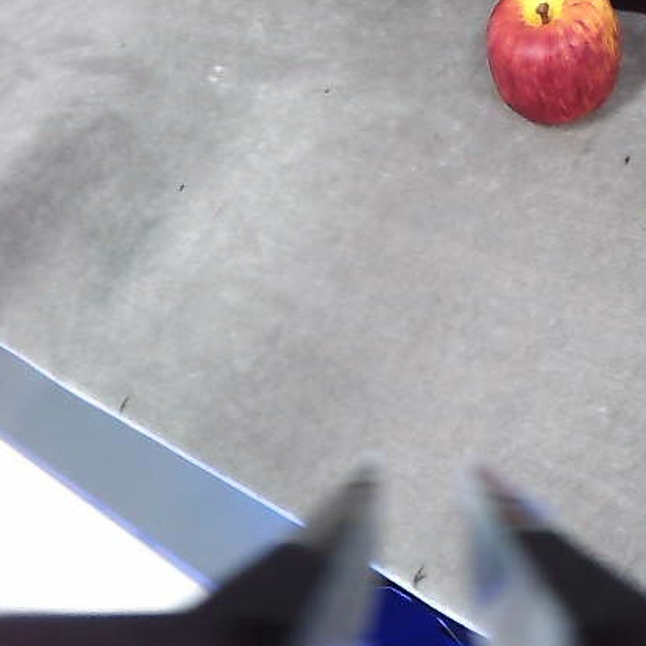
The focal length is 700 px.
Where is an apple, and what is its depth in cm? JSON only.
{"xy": [556, 27], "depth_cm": 36.0}
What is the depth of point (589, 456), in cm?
33.5
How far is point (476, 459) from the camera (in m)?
0.352
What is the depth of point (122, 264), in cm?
48.2
